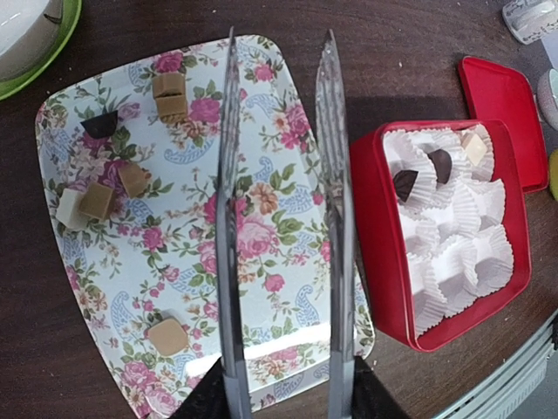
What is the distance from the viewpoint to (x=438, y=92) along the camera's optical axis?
28.7 cm

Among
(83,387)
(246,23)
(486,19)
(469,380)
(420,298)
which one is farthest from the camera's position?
(486,19)

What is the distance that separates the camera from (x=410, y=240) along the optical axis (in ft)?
0.81

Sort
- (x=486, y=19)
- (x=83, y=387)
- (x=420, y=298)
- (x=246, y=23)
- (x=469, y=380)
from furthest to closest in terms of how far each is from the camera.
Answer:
(x=486, y=19)
(x=469, y=380)
(x=420, y=298)
(x=246, y=23)
(x=83, y=387)

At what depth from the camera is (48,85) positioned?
0.598 feet

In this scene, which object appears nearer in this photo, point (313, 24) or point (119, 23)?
point (119, 23)

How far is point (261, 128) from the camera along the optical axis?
229 mm

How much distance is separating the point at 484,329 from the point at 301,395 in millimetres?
246

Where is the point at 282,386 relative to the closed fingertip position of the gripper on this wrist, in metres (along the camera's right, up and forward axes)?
(-0.005, -0.088, 0.128)

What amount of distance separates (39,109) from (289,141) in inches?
8.33

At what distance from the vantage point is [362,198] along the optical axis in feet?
0.77

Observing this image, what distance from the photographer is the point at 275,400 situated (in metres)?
0.21

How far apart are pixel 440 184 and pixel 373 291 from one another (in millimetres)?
122

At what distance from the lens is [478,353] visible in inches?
11.59

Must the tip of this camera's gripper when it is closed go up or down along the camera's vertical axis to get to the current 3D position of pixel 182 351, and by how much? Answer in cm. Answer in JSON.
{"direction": "down", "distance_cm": 5.1}

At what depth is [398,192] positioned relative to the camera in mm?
244

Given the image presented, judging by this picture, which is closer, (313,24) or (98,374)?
(98,374)

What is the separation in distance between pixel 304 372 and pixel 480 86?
0.40m

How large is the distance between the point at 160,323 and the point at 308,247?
0.423ft

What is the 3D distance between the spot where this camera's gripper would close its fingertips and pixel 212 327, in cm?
13.6

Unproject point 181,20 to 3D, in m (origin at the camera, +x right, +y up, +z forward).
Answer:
(-0.095, 0.181, 0.215)

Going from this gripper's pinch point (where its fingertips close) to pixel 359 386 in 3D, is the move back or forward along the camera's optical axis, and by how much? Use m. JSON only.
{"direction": "back", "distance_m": 0.019}

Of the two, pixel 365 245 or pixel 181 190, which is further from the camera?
pixel 365 245

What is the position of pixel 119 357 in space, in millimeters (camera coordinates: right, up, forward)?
(-132, -109, 189)

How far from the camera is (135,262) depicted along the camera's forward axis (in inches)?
7.86

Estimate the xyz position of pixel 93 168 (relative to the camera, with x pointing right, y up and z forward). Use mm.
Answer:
(-150, 39, 193)

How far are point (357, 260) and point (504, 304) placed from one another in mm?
161
